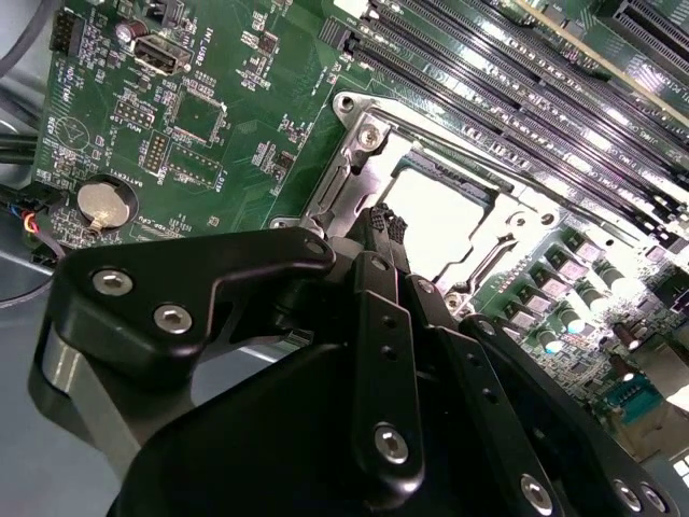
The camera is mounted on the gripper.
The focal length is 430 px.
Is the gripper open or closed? The gripper looks closed, with its fingertips together.
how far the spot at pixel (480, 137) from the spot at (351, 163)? 4.8 centimeters
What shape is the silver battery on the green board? Round and flat, like a coin
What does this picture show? A black robot gripper reaches over a green computer motherboard, with its fingertips at the metal-framed processor socket.
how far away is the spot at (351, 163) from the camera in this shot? 15.9 centimeters
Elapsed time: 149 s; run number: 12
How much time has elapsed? The elapsed time is 149 s.
